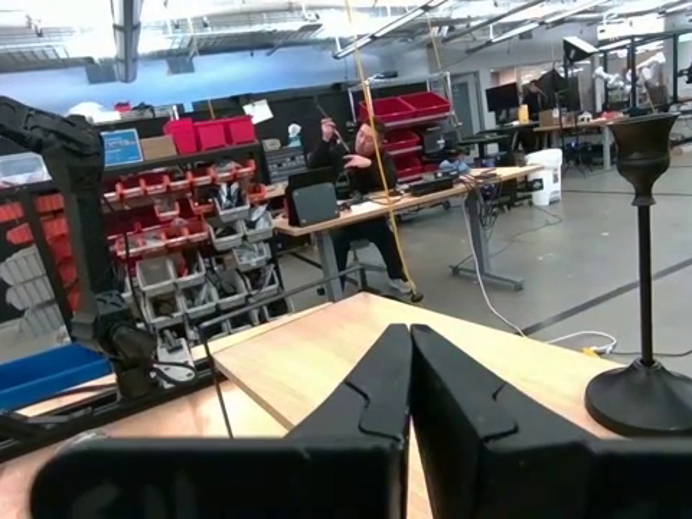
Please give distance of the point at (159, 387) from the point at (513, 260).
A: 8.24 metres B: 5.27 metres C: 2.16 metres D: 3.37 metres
D
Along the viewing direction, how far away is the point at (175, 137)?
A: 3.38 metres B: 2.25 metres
B
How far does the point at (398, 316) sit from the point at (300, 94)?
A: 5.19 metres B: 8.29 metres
A
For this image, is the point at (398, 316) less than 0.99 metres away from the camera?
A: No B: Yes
B
